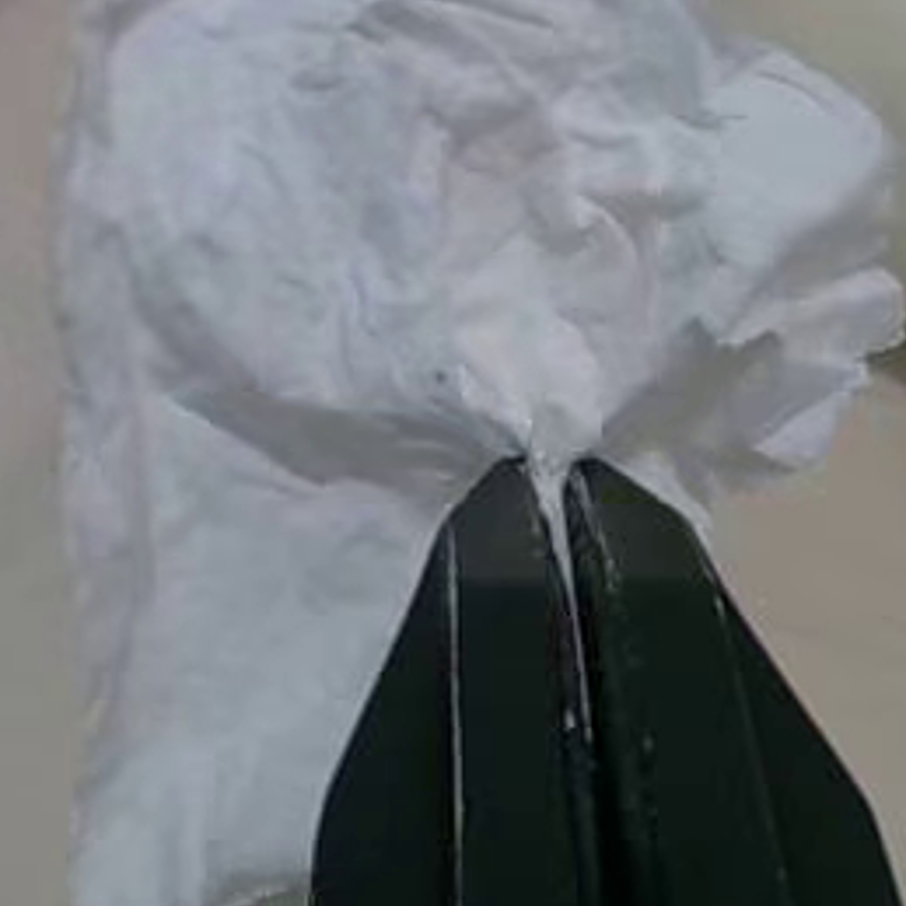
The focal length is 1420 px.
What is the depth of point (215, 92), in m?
0.13
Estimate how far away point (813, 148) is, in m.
0.13
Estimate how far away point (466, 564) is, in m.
0.10
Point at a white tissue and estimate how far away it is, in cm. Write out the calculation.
Position in the image: (428, 197)
Edge pixels: (64, 405), (858, 383)
Size in pixels = sqrt((858 - 64)^2 + (405 - 383)^2) = 794 px
Real size ≈ 7.4 cm
Distance from the camera = focal length * real size / size in pixels = 1420 * 7.4 / 794 = 13.2 cm
